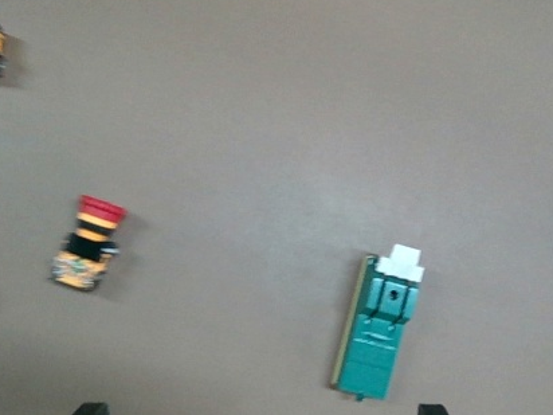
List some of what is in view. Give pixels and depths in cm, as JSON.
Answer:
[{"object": "load switch", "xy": [380, 325], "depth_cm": 44.4}]

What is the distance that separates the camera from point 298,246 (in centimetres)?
47.8

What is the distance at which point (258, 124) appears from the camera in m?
0.489

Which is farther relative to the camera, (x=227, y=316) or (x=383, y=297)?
(x=227, y=316)

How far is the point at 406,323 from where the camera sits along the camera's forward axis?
0.442 metres

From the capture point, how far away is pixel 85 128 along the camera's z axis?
0.473 m

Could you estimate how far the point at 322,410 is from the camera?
0.461 metres

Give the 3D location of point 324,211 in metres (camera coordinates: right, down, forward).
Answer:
(0.045, 0.004, 0.484)

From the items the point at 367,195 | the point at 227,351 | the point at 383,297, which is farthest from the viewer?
the point at 367,195

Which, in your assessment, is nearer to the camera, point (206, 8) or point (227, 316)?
point (227, 316)

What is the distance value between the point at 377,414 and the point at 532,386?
158 millimetres

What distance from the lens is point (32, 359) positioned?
0.444 m

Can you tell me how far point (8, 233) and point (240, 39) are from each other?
267mm

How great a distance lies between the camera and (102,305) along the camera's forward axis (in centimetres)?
45.5

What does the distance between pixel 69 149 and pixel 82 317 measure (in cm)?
14.7

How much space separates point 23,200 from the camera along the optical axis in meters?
0.460

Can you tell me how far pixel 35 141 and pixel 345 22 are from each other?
11.96 inches

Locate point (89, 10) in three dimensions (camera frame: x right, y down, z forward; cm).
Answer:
(-16.6, -17.6, 48.6)
